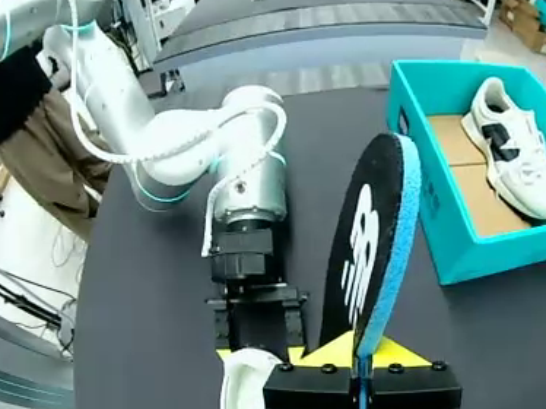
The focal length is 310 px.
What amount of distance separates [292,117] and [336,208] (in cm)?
25.3

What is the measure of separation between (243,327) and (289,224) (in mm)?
178

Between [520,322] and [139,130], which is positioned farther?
[139,130]

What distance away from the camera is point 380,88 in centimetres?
64.7

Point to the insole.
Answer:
[371, 234]

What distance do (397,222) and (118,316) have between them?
1.749 feet

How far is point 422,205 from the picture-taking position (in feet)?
1.386

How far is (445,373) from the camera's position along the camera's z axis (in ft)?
0.229

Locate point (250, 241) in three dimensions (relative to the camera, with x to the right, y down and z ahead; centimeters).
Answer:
(-2.7, 4.2, 35.2)

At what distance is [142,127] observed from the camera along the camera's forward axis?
43.7cm

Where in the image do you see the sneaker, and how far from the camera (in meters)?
[247, 406], 0.316 meters

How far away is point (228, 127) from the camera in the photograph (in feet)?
1.353

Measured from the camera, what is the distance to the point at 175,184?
0.403 m

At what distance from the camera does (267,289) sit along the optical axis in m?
0.366

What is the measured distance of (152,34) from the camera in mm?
1668

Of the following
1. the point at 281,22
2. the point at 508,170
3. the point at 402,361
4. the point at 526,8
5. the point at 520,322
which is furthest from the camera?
the point at 526,8

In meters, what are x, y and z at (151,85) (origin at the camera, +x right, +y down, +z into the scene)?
(-0.788, -0.706, 1.684)

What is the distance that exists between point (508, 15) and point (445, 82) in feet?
11.035

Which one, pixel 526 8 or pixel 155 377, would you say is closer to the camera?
pixel 155 377
